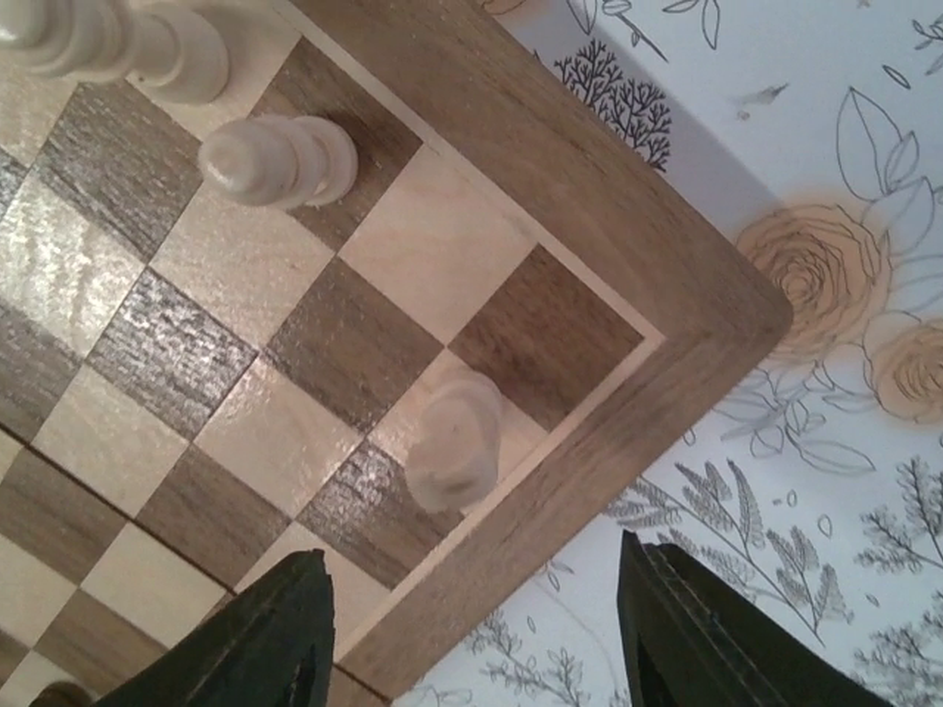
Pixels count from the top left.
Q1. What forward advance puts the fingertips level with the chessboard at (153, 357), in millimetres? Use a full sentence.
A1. For the fingertips to be even with the chessboard at (153, 357), the arm must advance 58 mm.

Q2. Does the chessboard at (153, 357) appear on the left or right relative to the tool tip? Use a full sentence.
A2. To line up with the chessboard at (153, 357), the gripper must shift left.

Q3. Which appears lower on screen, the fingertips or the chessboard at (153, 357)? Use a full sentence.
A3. The fingertips are lower in the photo.

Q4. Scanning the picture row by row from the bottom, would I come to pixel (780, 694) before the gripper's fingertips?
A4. Yes.

